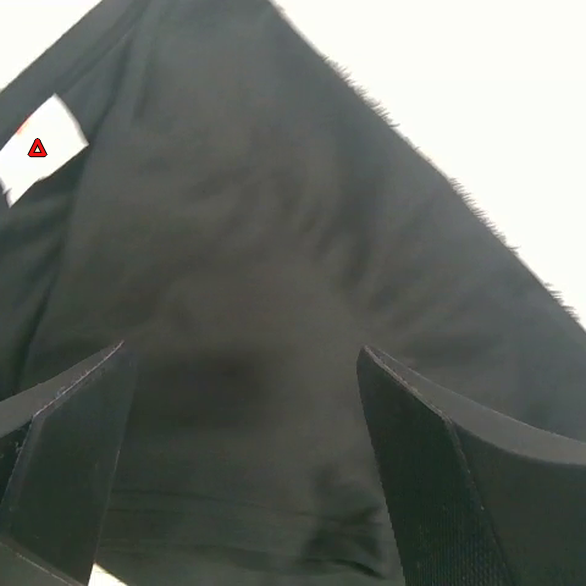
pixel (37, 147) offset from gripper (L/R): 7.5 cm to the left.
